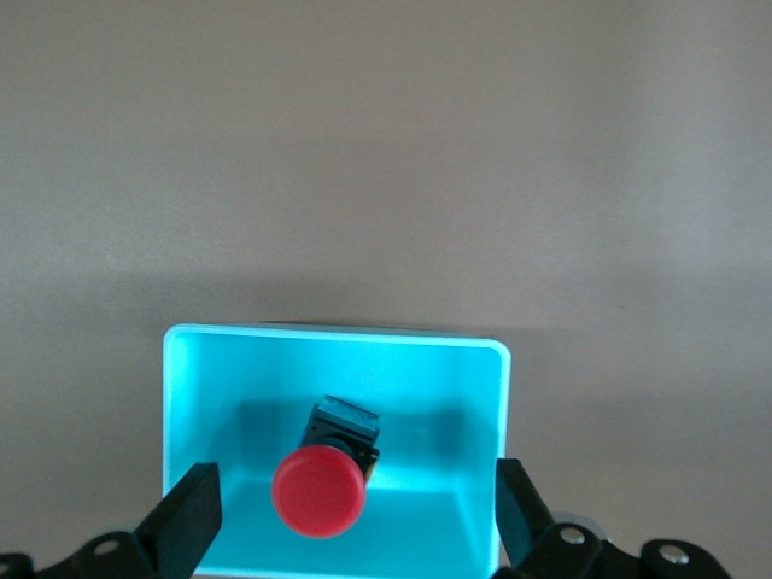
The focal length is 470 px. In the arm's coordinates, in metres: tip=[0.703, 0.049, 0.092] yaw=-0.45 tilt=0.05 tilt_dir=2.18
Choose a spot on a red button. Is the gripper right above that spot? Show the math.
Red button: pixel (319, 491)
Where the gripper would land: (379, 393)
Offset right in the image: about -0.019 m
Offset up in the image: about -0.017 m
Image right, in the arm's axes = (cos(yaw), sin(yaw)) = (cos(-0.45), sin(-0.45)) = (0.900, -0.435)
Image up, in the arm's axes = (-sin(yaw), cos(yaw)) = (0.435, 0.900)
Move = offset right * image right + offset up * image up = -0.019 * (0.900, -0.435) + (-0.017) * (0.435, 0.900) = (-0.024, -0.007) m
New position = tip + move = (0.703, 0.049) + (-0.024, -0.007) = (0.679, 0.042) m
Distance to move = sqrt((-0.024)^2 + (-0.007)^2) = 0.025 m
Lined up (within 0.02 m)? 0.025 >= 0.02, so no
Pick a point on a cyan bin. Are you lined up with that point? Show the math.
Cyan bin: pixel (332, 335)
Where the gripper would land: (379, 393)
Offset right in the image: about -0.014 m
Offset up in the image: about 0.043 m
Image right, in the arm's axes = (cos(yaw), sin(yaw)) = (cos(-0.45), sin(-0.45)) = (0.900, -0.435)
Image up, in the arm's axes = (-sin(yaw), cos(yaw)) = (0.435, 0.900)
Move = offset right * image right + offset up * image up = -0.014 * (0.900, -0.435) + 0.043 * (0.435, 0.900) = (0.006, 0.045) m
New position = tip + move = (0.703, 0.049) + (0.006, 0.045) = (0.709, 0.094) m
Distance to move = sqrt(0.006^2 + 0.045^2) = 0.045 m
Lined up (within 0.02 m)? 0.045 >= 0.02, so no
